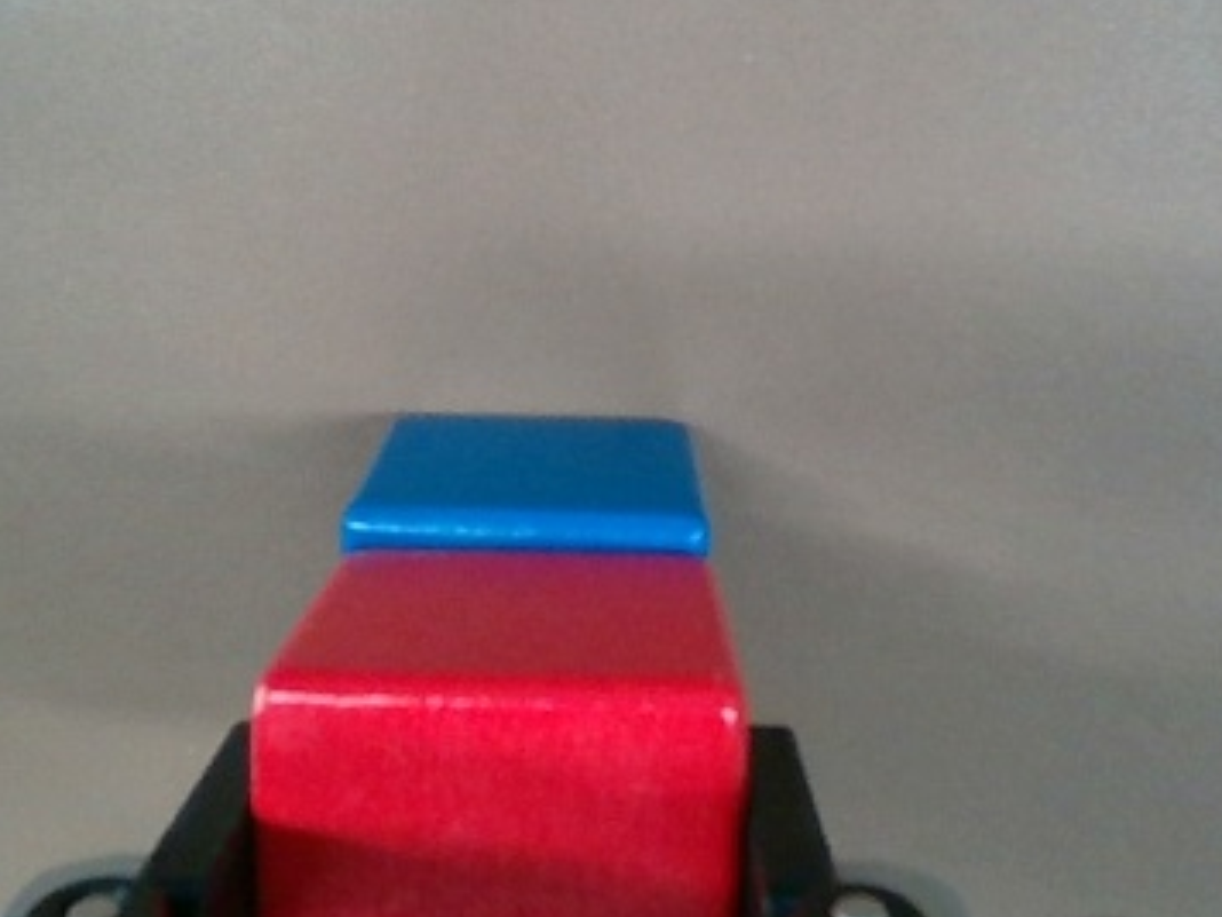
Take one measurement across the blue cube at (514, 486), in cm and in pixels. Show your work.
Real size ≈ 4.9 cm
Edge pixels: (362, 485), (702, 488)
Apparent size = √((702 − 362)² + (488 − 485)²) = 340 px
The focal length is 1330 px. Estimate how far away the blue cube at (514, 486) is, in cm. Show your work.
Distance = focal length × real size / apparent size = 1330 × 4.9 / 340 = 19.2 cm
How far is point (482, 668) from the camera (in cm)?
14.5
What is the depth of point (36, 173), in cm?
21.4
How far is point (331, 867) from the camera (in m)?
0.139
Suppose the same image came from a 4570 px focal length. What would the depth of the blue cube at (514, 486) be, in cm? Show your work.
Distance = focal length × real size / apparent size = 4570 × 4.9 / 340 = 65.9 cm
